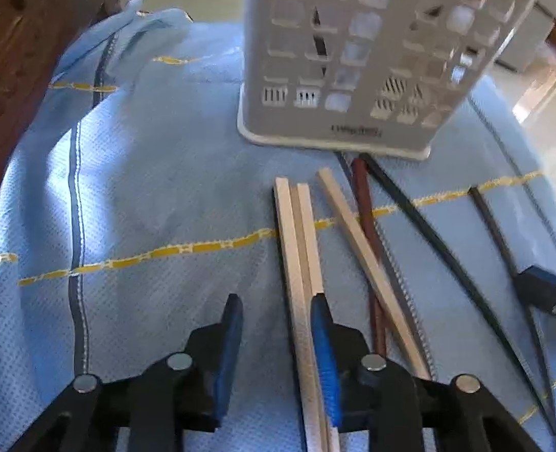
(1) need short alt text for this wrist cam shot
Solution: Gripper over thin sticks on a cloth
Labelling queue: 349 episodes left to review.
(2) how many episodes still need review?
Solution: There are 349 episodes left to review.
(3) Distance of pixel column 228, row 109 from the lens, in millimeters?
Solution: approx. 196 millimeters
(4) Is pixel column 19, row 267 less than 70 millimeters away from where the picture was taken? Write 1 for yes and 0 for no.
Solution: 0
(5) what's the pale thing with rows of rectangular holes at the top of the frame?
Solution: It's a perforated holder, like a basket or utensil caddy.
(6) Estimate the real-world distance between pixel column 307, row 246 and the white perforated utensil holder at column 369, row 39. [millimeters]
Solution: approx. 107 millimeters
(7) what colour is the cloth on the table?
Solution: Blue with yellow and dark stripes
